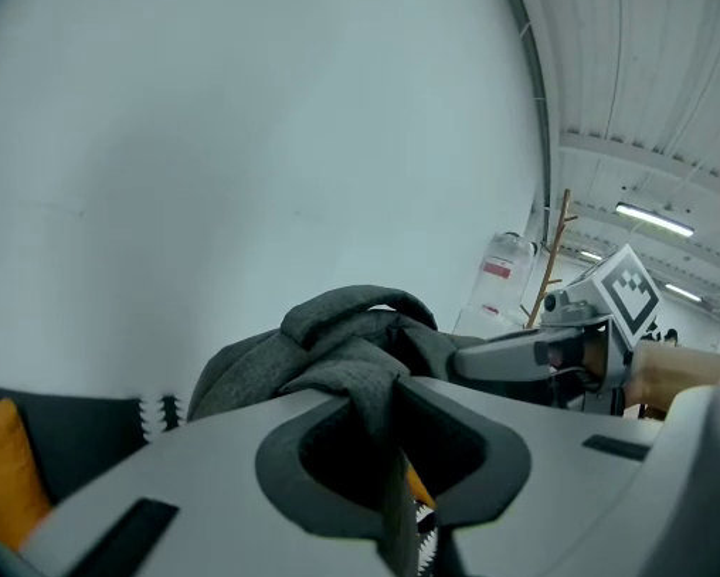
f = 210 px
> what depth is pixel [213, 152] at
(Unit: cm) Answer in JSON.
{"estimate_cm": 26.0}
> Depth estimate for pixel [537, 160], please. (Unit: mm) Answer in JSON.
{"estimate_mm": 1658}
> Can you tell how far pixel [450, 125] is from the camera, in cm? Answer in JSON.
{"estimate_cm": 58.2}
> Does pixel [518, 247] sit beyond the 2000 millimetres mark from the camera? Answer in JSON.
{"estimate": false}
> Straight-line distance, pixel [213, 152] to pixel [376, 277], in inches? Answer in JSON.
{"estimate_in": 18.6}
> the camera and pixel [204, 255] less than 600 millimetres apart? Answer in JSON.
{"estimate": true}
